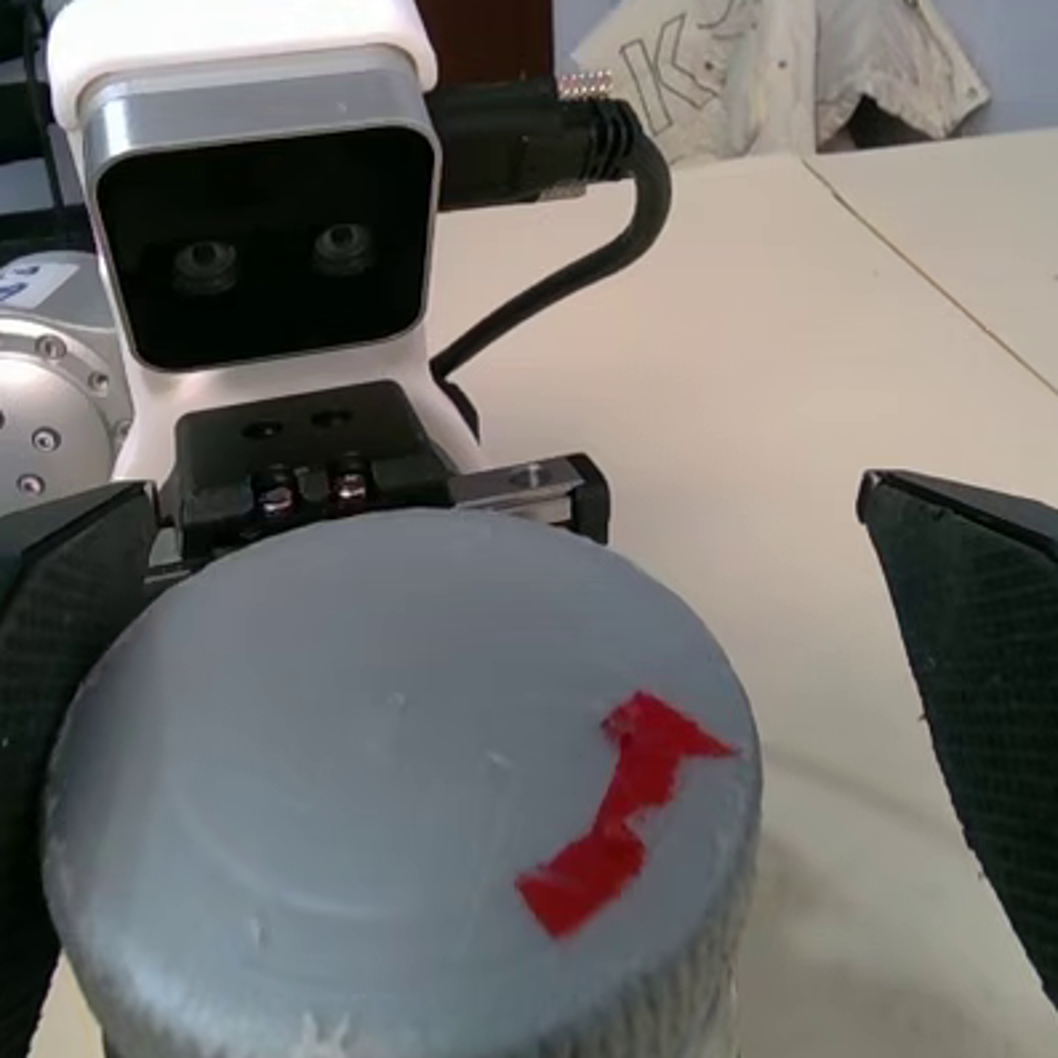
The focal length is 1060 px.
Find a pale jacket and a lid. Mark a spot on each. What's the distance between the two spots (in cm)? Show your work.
Pale jacket: pixel (774, 38), depth ≈ 119.0 cm
Lid: pixel (401, 795), depth ≈ 6.6 cm
Gap across the image ≈ 59.9 cm
Depth gap = 119.0 − 6.6 = 112.4 cm
Total distance = √(gap across the image² + depth gap²) = √(59.9² + 112.4²) = 127.4 cm
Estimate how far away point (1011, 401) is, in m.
0.430
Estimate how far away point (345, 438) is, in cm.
14.7
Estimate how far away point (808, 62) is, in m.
1.140
